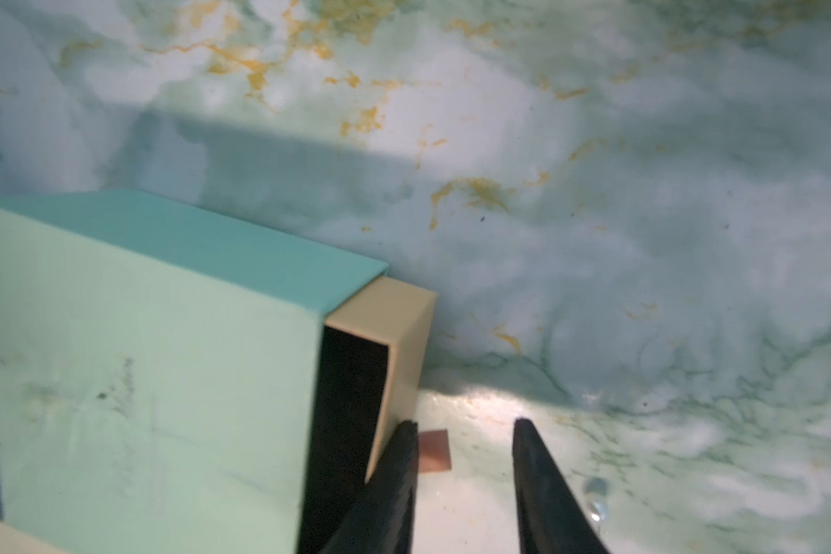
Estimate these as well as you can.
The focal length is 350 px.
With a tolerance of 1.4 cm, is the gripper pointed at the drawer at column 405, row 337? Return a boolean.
False
